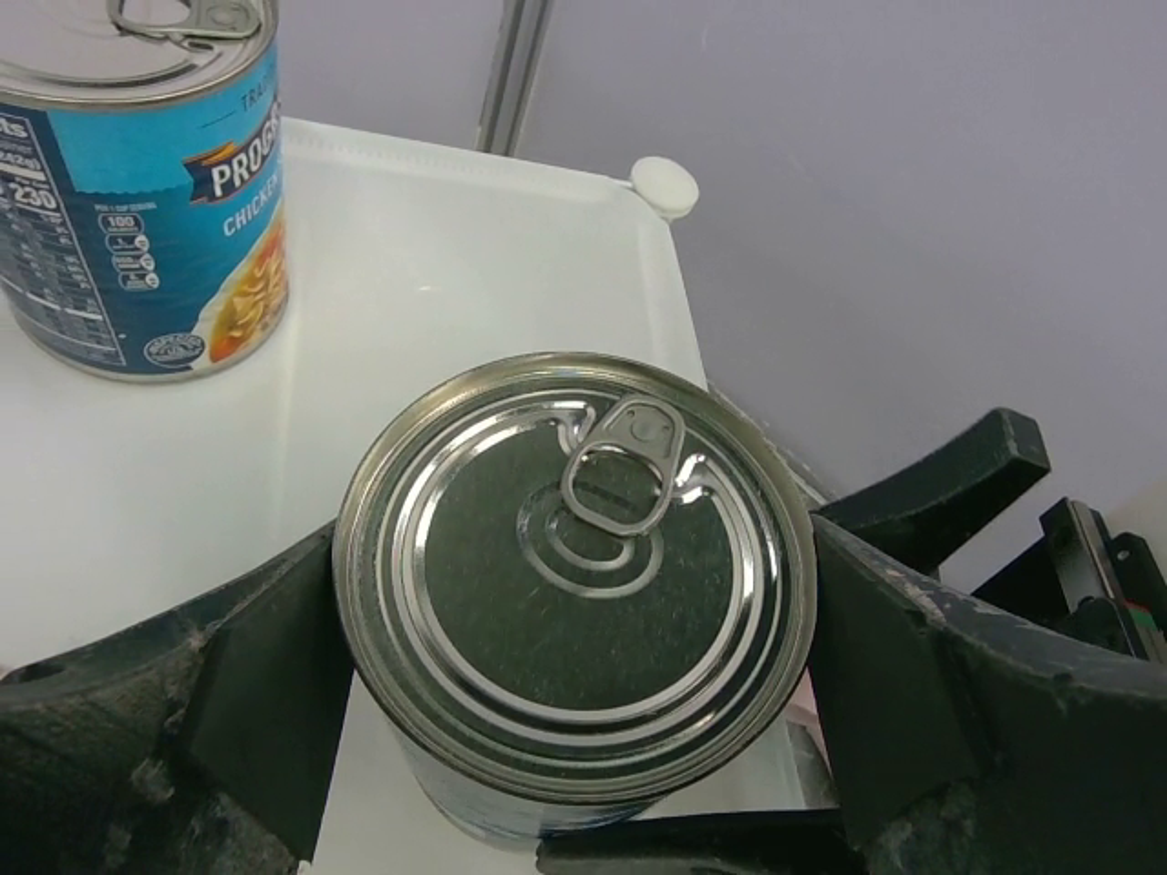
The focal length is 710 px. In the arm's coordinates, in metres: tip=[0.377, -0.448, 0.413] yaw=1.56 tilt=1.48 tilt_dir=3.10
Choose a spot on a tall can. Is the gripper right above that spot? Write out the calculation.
Tall can: pixel (573, 551)
Where the gripper would land: (583, 528)
Offset right in the image ~ -0.011 m
Offset up in the image ~ -0.020 m
Image right, in the arm's axes = (cos(yaw), sin(yaw)) = (cos(1.56), sin(1.56)) = (0.011, 1.000)
Image up, in the arm's axes = (-sin(yaw), cos(yaw)) = (-1.000, 0.011)
Move = offset right * image right + offset up * image up = -0.011 * (0.011, 1.000) + (-0.020) * (-1.000, 0.011) = (0.020, -0.011) m
Goal = tip + move = (0.377, -0.448) + (0.020, -0.011) = (0.397, -0.459) m
Distance to move = sqrt(0.020**2 + (-0.011)**2) = 0.023 m
Lined up (within 0.02 m)? 0.023 >= 0.02, so no
